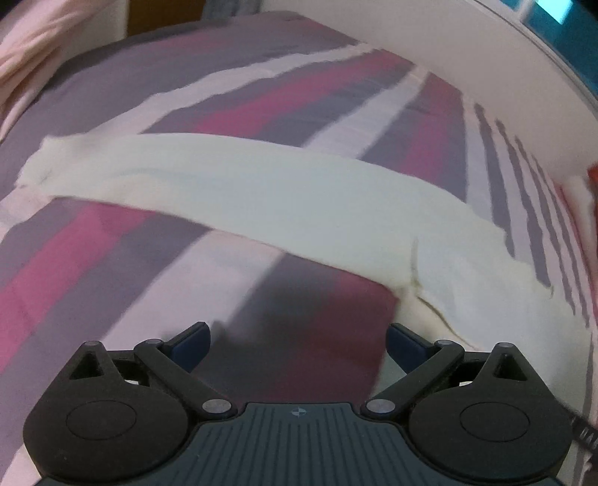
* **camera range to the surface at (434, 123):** 0.459 metres
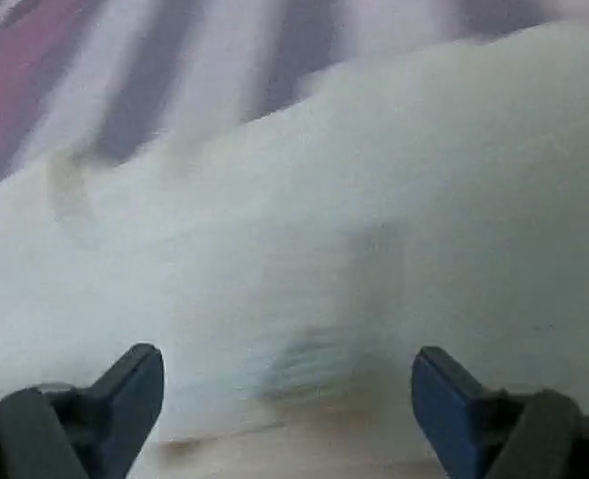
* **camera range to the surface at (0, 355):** 0.279 metres
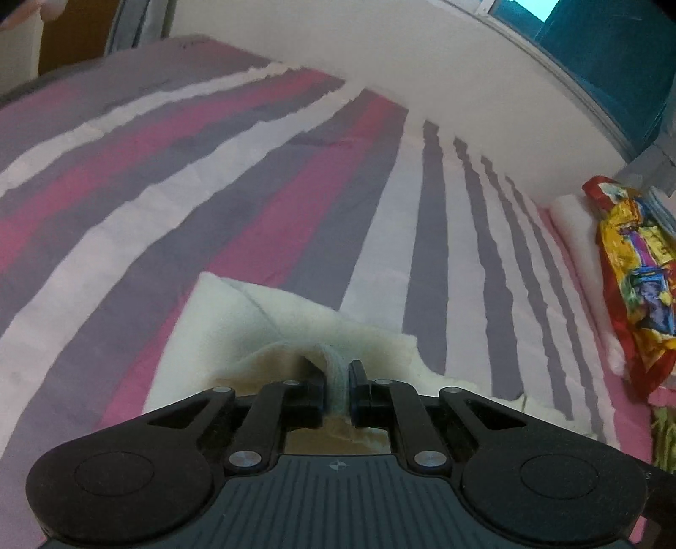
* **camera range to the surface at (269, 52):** 0.764 metres
